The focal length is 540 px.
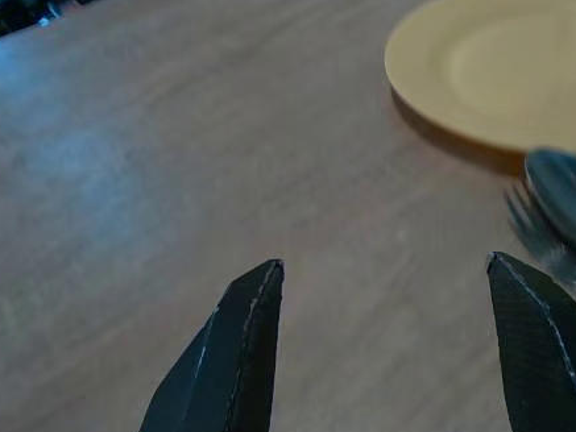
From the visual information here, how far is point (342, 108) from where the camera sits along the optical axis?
1.046 feet

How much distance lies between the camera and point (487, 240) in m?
0.224

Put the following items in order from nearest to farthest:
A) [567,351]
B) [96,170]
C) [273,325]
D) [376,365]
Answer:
[567,351], [273,325], [376,365], [96,170]

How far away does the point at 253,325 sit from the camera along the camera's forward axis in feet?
0.277

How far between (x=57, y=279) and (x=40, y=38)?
11.74 inches

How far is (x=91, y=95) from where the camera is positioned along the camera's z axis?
0.393 metres

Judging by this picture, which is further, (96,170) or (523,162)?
(96,170)

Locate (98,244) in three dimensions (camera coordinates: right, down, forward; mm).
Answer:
(-91, 14, 275)

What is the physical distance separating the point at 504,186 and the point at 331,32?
0.202m

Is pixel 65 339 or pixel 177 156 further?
pixel 177 156

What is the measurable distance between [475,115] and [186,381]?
23.9cm

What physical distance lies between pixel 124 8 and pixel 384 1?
235 mm

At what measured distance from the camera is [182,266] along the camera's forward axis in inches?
9.90

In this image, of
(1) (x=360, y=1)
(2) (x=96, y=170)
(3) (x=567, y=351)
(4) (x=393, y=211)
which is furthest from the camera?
(1) (x=360, y=1)

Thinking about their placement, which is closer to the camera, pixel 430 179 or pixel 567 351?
pixel 567 351

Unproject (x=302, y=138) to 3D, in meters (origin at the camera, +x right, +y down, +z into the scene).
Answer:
(0.009, -0.043, 0.304)

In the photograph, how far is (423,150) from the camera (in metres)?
0.276

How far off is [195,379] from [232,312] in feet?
0.046

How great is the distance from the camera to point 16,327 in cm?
24.7

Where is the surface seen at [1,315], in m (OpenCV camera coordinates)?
(-0.125, 0.044, 0.255)

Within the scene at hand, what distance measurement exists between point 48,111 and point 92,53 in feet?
0.262

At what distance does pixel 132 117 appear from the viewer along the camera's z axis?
0.359 meters

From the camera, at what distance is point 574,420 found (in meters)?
0.068
